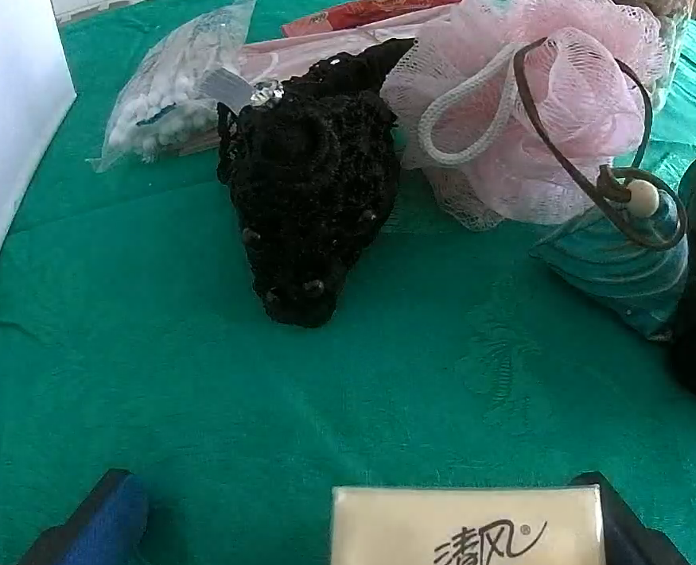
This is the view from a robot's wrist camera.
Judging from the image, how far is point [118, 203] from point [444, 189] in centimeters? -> ~12.5 centimetres
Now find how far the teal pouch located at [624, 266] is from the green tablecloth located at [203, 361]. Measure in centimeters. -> ~12.2 centimetres
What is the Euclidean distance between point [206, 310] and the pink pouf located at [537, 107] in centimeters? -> ~11.0 centimetres
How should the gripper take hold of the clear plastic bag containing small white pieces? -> Pinch it gently to avoid tearing.
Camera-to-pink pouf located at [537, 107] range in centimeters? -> ~11.9 centimetres
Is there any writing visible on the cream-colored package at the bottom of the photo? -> Yes, dark characters are printed on the package.
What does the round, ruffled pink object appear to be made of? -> It appears to be made of soft synthetic mesh netting.
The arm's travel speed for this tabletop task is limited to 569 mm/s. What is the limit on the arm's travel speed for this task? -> 569 mm/s
